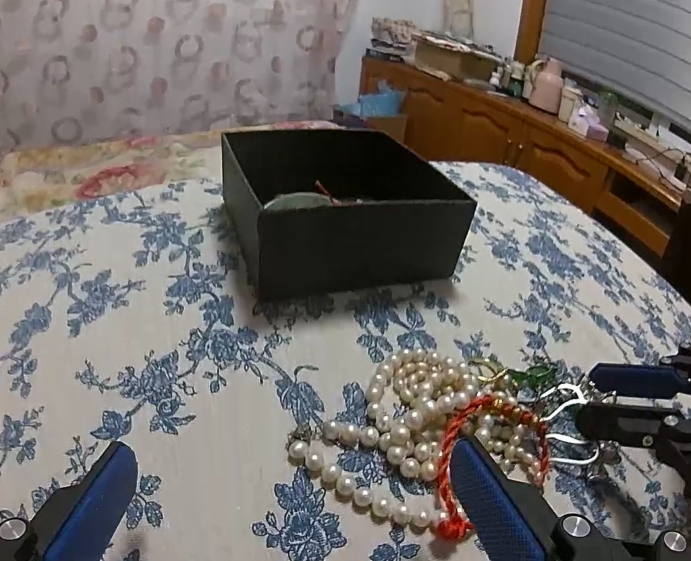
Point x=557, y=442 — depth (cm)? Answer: 16.9
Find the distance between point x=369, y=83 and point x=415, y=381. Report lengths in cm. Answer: 226.3
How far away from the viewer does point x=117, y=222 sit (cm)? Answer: 26.3
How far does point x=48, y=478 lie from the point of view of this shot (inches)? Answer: 4.5
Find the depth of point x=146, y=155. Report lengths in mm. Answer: 1104
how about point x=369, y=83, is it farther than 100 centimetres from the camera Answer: Yep
